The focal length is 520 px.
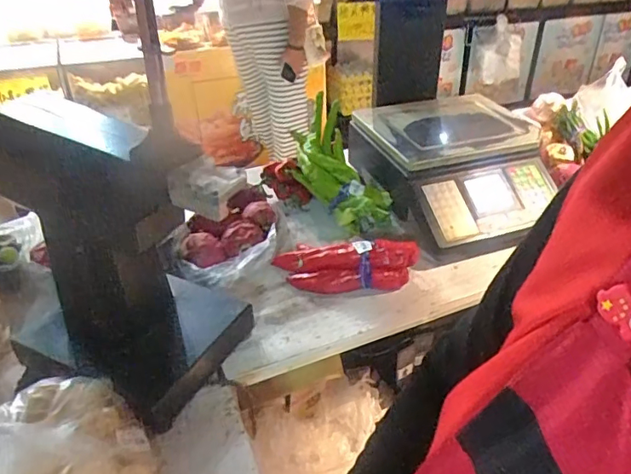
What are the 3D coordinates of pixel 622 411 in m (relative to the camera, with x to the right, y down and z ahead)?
(0.112, 0.064, 0.183)

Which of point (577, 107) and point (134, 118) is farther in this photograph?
point (134, 118)

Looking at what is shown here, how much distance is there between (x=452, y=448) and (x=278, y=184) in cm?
90.9

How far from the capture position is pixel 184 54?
227.3 cm

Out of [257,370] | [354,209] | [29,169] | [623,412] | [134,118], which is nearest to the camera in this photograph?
[623,412]

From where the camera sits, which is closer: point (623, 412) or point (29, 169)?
point (623, 412)

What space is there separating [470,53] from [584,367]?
2.665 meters

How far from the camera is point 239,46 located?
2122 mm

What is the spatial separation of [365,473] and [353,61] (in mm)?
2505

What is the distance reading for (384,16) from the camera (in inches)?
40.04

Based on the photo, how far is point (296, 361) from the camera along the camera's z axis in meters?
0.797

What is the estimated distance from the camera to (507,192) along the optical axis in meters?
0.968

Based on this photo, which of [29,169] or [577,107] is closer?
[29,169]

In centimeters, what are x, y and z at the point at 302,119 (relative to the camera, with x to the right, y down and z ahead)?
(-5.7, -53.9, 240.4)

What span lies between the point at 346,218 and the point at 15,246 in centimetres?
57.2

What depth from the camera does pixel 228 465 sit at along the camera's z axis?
64.6 cm

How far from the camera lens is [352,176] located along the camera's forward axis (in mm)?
1035

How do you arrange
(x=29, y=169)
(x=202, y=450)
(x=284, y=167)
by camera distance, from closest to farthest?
(x=29, y=169)
(x=202, y=450)
(x=284, y=167)

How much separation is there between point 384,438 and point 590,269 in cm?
25.1

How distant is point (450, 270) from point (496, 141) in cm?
28.8

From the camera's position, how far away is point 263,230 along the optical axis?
970 mm

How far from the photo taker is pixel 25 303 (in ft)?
2.907

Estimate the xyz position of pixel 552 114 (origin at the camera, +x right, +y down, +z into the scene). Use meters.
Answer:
(0.615, -0.318, 1.310)
